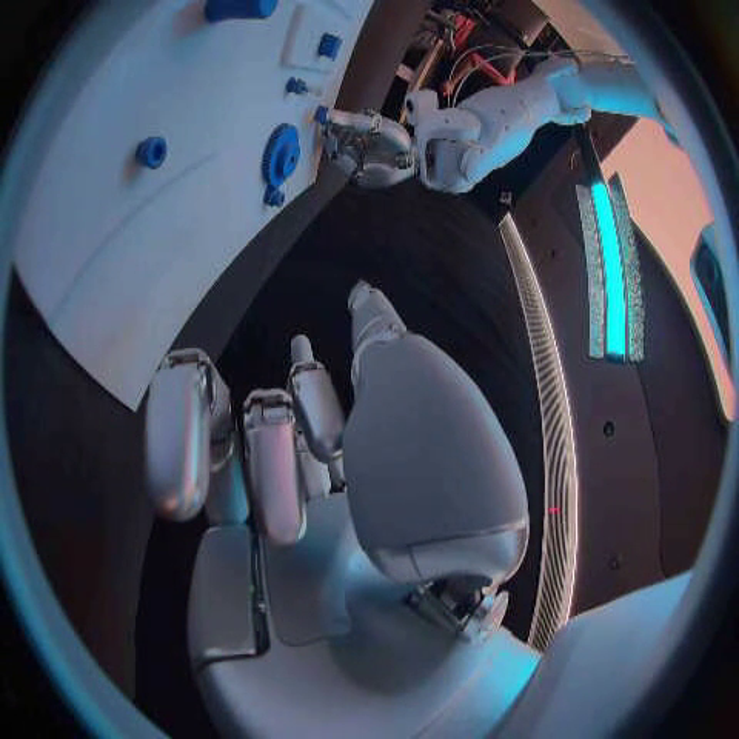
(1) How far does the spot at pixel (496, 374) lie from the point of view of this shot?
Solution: It's roughly 95.3 centimetres from the lens.
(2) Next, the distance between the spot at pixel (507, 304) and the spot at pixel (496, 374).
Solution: I get 60.6 centimetres.
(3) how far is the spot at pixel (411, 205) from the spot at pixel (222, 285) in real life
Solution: Approximately 140.6 centimetres.
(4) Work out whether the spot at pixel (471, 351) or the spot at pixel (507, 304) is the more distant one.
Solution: My answer is the spot at pixel (507, 304).
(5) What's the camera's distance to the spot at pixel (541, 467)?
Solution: Looks like 87.9 centimetres.
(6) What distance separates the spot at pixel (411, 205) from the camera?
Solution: 123.7 centimetres.
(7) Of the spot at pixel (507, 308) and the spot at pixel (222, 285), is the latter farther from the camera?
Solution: No
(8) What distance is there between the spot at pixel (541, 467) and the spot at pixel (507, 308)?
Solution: They're about 86.8 centimetres apart.
